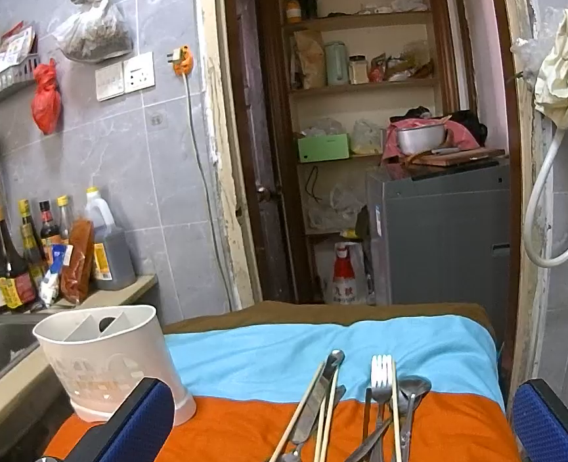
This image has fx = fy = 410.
Estimate depth: point column 507, row 359. (Unit: feet)
=> Point column 507, row 359 sits about 3.3 ft away.
Pick the farther one: point column 279, row 114 or point column 309, row 242.
=> Point column 309, row 242 is the farther one.
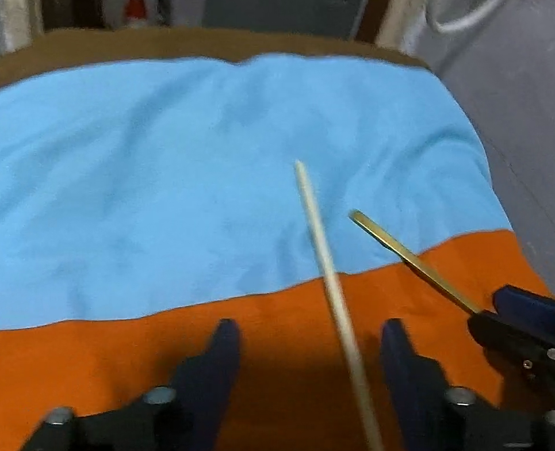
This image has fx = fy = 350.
Estimate depth: point column 547, row 91. (Unit: feet)
=> Point column 547, row 91 sits about 1.5 ft away.
Pick the farther one: point column 504, row 234 or point column 271, row 338.
=> Point column 504, row 234 is the farther one.
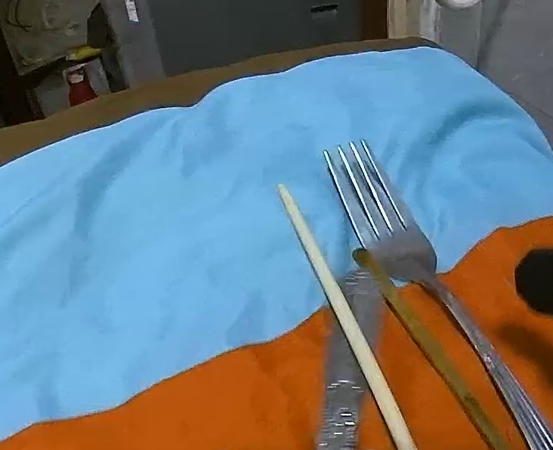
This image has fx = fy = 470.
Estimate depth: point column 365, row 29. (Unit: feet)
=> Point column 365, row 29 sits about 2.6 ft away.
Pick the farther one: point column 384, row 10 or point column 450, row 447.
=> Point column 384, row 10 is the farther one.
